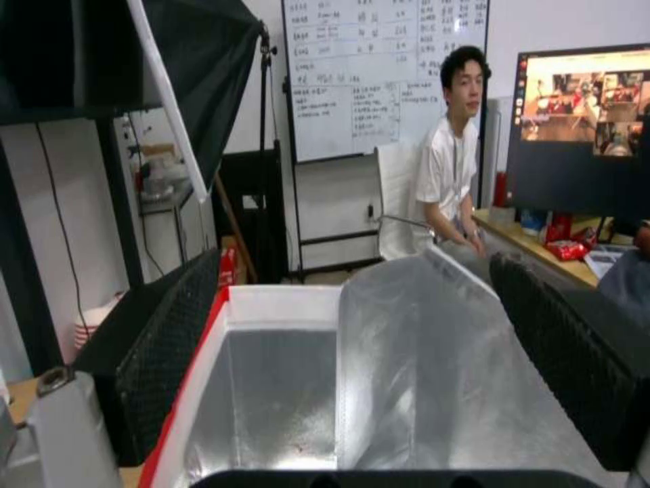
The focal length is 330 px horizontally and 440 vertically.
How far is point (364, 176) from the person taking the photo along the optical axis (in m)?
2.525

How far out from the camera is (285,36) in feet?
6.594

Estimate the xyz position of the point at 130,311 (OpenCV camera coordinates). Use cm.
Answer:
(-5.1, 1.3, 8.4)

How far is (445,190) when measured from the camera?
5.193ft

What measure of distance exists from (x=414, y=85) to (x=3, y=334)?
2187 mm

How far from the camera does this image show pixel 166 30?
91.1 cm

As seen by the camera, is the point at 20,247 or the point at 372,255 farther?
the point at 372,255

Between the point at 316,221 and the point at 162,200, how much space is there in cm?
125.7

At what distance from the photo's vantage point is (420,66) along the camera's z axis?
2.169 meters

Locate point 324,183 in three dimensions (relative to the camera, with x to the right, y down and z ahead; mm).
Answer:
(-20, -352, 2491)

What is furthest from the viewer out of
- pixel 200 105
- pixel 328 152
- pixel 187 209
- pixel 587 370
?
pixel 328 152

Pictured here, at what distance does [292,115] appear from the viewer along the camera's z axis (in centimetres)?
213.5

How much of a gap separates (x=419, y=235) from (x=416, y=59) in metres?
1.014

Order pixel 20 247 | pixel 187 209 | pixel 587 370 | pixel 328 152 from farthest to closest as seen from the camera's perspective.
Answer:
pixel 328 152 > pixel 187 209 > pixel 20 247 > pixel 587 370

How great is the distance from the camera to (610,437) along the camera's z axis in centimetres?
7.1

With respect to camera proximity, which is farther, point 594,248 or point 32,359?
point 594,248

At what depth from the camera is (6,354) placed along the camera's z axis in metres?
0.689

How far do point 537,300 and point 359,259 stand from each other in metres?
2.645

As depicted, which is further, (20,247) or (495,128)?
(495,128)

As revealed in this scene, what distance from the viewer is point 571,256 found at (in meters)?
1.158

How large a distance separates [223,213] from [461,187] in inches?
67.72

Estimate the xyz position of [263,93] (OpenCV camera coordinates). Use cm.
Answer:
(-23.2, -41.4, 119.3)

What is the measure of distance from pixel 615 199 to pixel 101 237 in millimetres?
1686
